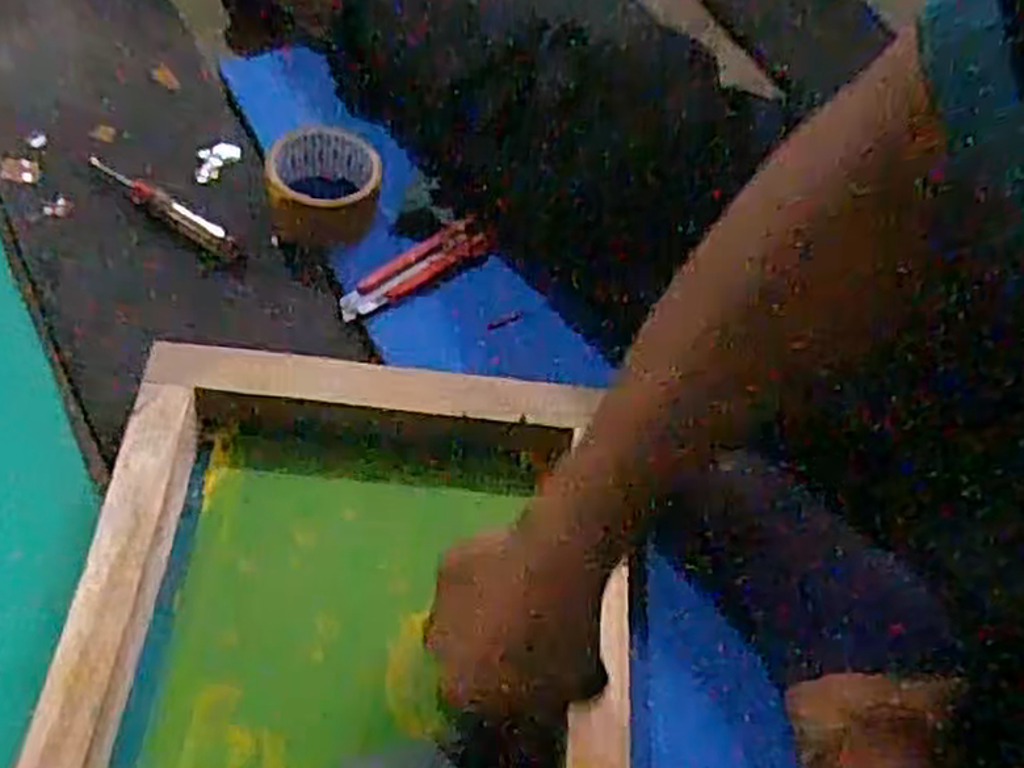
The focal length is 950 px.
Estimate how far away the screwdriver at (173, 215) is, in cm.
73.2
